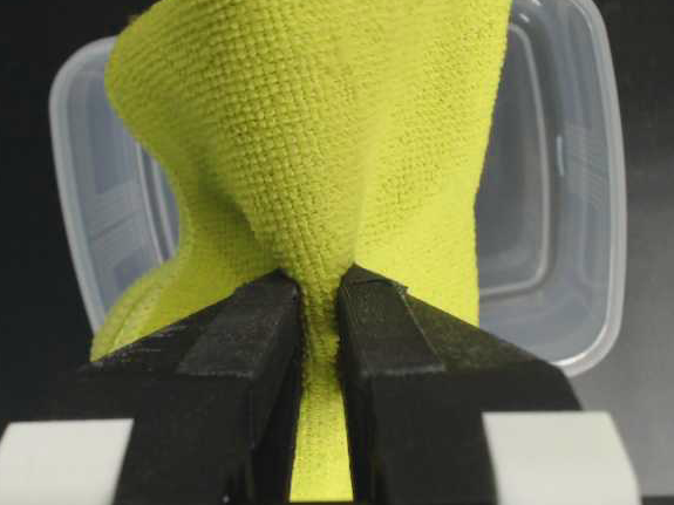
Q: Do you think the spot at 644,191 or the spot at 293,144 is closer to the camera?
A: The spot at 293,144
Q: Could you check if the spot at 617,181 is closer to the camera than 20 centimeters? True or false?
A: False
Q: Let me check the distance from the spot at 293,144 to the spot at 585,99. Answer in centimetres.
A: 20.4 centimeters
